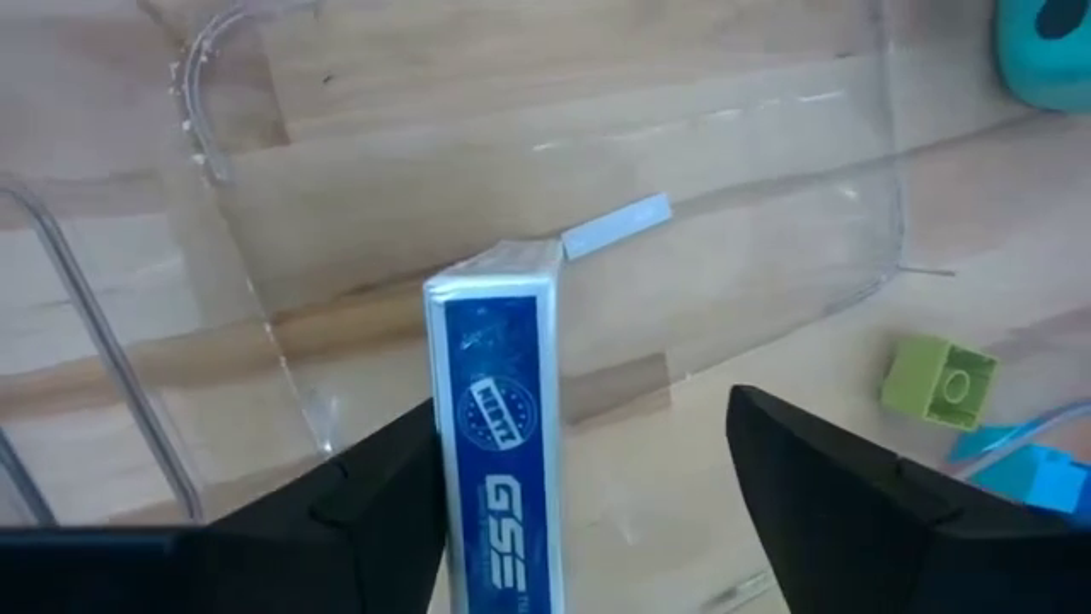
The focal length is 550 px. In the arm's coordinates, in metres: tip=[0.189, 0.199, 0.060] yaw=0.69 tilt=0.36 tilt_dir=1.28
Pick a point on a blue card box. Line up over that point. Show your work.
Blue card box: pixel (498, 425)
Spot straight below the gripper: (514, 339)
Error right in the image ~ -0.026 m
Error up in the image ~ 0.007 m (measured in the arm's xy plane; from this camera angle, the point appears below the landing spot)
Image right, in the arm's axes = (cos(yaw), sin(yaw)) = (cos(0.69), sin(0.69)) = (0.771, 0.637)
Image up, in the arm's axes = (-sin(yaw), cos(yaw)) = (-0.637, 0.771)
Move = error right * image right + error up * image up = -0.026 * (0.771, 0.637) + 0.007 * (-0.637, 0.771) = (-0.025, -0.011) m
Goal = tip + move = (0.189, 0.199) + (-0.025, -0.011) = (0.164, 0.188) m
Length of the move = sqrt((-0.025)**2 + (-0.011)**2) = 0.027 m
Lined up before the move (within 0.02 m)? 0.027 >= 0.02, so no
